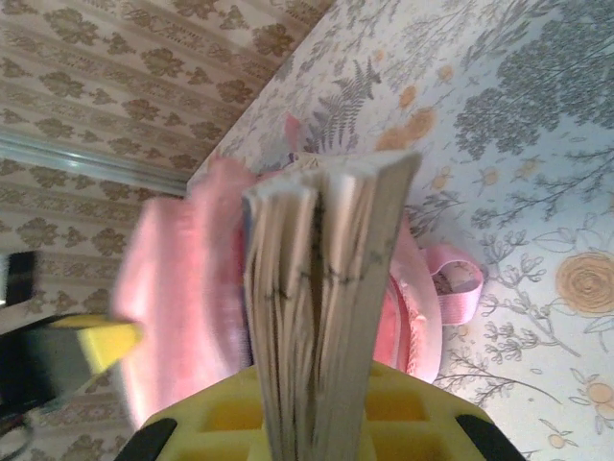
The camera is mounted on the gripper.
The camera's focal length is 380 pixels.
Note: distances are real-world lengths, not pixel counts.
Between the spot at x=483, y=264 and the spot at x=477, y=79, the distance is 6.3 in.
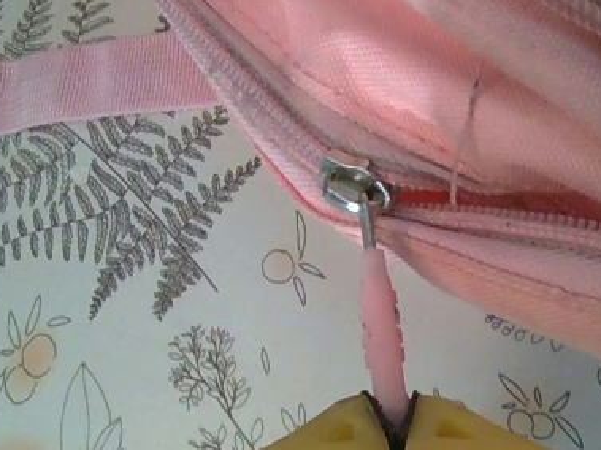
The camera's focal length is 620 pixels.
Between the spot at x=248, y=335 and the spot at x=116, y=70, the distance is 3.6 in.
